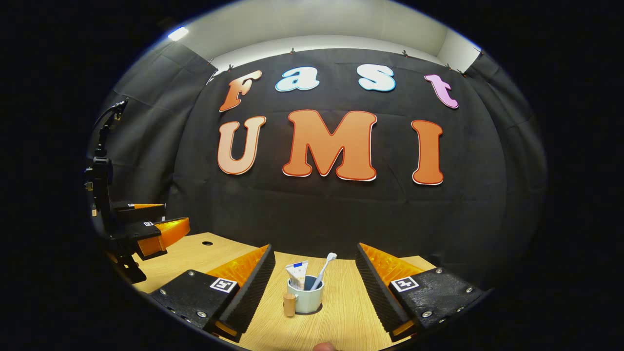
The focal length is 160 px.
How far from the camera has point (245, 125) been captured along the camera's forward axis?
25.78 inches

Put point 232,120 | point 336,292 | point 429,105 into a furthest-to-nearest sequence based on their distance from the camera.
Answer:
point 232,120 → point 429,105 → point 336,292

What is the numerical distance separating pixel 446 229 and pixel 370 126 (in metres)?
0.575

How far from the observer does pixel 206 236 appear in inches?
26.99

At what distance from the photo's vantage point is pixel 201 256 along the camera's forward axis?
0.453 m

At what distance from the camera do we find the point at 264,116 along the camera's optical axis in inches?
24.83

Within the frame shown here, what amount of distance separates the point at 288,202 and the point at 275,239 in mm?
198

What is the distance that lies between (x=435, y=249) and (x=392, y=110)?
2.246 feet

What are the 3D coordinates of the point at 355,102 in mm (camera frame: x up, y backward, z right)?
(390, -552, 138)

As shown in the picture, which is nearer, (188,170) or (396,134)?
(396,134)

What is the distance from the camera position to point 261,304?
10.79 inches

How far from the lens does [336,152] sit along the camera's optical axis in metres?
0.559

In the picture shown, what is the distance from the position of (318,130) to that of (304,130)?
5.3cm

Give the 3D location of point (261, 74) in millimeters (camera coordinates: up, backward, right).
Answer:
(754, -664, -339)

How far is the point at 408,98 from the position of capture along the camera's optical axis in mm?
505

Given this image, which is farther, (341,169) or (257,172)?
(257,172)

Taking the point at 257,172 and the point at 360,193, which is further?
the point at 257,172

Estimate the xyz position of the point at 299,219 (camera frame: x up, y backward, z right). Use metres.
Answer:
(-0.131, -0.619, -0.080)

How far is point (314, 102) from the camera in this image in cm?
58.7

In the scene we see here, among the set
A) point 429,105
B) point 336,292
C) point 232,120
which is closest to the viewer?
point 336,292

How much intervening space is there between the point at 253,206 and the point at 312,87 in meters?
0.656

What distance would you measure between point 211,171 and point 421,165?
0.953 m

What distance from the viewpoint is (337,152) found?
0.558 metres
